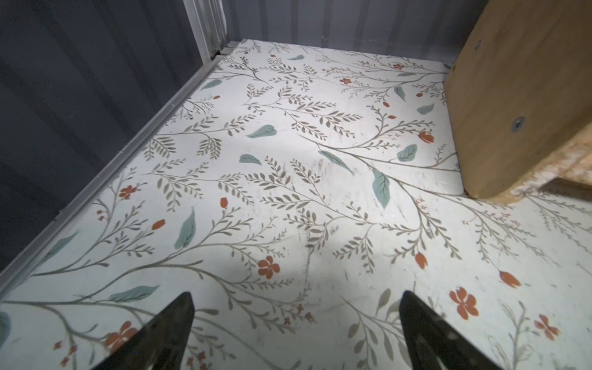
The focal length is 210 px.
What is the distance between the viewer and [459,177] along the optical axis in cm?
18.9

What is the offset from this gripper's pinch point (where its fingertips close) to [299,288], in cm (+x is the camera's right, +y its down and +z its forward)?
(0.3, 1.3, 4.3)

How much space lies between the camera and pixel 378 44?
0.358 metres

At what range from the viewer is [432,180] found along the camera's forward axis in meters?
0.187

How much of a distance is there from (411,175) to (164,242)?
0.698 feet

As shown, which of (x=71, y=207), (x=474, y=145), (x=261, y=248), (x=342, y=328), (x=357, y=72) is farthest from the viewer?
(x=357, y=72)

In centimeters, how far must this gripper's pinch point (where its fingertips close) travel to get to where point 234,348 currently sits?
5.6

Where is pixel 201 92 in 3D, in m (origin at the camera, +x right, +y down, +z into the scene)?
(-0.121, -0.110, 0.266)

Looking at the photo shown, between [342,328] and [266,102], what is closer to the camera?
[342,328]

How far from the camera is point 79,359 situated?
0.379 ft

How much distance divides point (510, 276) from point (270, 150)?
20.6 centimetres

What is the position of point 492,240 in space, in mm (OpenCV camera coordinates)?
(147, 39, 155)

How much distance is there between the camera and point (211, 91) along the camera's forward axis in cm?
26.9

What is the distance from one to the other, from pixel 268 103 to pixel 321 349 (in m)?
0.230

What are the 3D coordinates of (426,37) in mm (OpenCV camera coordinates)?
(211, -223, 336)

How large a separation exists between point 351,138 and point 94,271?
23.3cm

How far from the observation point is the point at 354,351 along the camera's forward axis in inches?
4.65

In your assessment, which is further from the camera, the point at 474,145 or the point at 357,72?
the point at 357,72

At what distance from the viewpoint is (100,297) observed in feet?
0.437

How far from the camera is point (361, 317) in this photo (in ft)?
0.418

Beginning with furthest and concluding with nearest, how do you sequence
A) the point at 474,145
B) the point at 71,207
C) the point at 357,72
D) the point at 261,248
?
the point at 357,72, the point at 71,207, the point at 474,145, the point at 261,248

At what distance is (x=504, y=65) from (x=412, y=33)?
0.745 feet

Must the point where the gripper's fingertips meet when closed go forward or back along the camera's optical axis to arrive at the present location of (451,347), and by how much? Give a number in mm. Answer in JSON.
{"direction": "back", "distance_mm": 29}

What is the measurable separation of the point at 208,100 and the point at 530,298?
33.2 cm

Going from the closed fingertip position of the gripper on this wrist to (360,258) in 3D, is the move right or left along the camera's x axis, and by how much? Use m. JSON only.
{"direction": "right", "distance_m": 0.046}

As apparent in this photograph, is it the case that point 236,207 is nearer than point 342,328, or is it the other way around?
point 342,328

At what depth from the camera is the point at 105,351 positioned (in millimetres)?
118
